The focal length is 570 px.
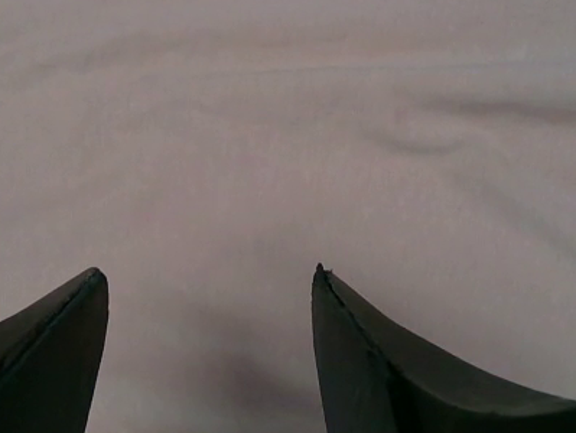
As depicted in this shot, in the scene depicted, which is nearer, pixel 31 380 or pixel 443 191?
pixel 31 380

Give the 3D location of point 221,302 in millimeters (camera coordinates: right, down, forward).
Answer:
(-28, 36, 236)

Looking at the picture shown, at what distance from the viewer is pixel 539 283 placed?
0.728 ft

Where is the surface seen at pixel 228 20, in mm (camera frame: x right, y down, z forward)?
(-26, -85, 245)

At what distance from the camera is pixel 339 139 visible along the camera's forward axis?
23.5cm

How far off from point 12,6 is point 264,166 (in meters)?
0.147

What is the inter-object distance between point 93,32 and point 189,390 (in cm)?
16.6

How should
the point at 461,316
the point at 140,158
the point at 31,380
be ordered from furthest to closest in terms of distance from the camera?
the point at 140,158
the point at 461,316
the point at 31,380

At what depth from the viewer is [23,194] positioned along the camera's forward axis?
250 millimetres

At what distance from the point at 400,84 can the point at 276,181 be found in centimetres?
6.3

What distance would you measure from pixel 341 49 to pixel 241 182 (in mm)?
69

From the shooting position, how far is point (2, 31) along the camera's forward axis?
0.258 meters

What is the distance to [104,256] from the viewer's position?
243mm

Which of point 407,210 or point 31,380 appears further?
point 407,210

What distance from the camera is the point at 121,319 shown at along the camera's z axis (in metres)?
0.240

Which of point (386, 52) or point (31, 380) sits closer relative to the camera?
point (31, 380)

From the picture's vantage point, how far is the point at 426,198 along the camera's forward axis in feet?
0.753

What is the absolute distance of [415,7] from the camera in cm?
23.7

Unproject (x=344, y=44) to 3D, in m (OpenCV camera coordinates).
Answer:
(0.023, -0.072, 0.239)

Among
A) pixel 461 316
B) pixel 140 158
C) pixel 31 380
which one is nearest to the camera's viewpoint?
pixel 31 380

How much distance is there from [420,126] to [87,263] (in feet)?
0.503

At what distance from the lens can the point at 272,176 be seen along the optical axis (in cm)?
23.7

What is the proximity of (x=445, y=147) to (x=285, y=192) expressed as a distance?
0.066 metres
